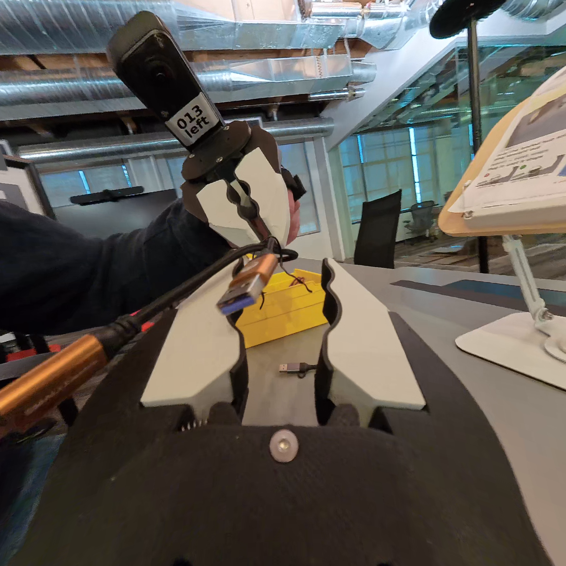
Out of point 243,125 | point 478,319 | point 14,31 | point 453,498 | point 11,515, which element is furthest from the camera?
point 14,31

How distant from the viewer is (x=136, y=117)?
3870mm

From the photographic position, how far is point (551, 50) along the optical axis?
330.2cm

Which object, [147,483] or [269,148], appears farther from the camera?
[269,148]

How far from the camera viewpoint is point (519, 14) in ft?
7.548

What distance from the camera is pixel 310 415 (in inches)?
10.63

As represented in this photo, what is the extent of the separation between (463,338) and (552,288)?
27.6 centimetres

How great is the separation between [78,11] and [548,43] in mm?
4916

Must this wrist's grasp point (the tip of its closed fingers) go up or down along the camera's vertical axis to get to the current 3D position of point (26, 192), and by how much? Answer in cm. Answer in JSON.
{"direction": "up", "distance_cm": 21.4}

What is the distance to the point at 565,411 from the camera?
21.1 centimetres

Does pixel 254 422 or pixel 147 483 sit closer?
pixel 147 483

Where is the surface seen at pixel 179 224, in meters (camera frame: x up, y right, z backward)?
(0.073, -0.128, -0.294)

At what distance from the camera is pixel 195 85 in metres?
0.183

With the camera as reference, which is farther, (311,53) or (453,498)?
(311,53)

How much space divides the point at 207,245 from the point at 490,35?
4.068 metres

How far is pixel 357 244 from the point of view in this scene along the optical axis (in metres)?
1.662

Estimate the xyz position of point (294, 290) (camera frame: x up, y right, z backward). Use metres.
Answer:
(-0.014, 0.024, -0.474)

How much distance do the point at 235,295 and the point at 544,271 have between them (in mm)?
3463

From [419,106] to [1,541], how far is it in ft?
21.075

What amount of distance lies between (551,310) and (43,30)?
11.340 ft

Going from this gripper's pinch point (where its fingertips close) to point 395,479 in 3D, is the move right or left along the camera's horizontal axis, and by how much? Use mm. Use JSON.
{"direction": "right", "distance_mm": 21}

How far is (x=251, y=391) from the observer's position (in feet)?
1.111

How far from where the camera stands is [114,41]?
0.495ft

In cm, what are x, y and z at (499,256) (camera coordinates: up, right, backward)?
(34.5, 285.8, -313.9)

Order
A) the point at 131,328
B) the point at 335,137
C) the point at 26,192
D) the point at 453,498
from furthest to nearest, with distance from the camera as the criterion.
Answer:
the point at 335,137, the point at 26,192, the point at 131,328, the point at 453,498

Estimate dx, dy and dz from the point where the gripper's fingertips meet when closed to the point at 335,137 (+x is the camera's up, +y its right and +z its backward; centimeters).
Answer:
(292.7, 105.2, -464.9)

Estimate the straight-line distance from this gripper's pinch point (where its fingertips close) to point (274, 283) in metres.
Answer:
0.520
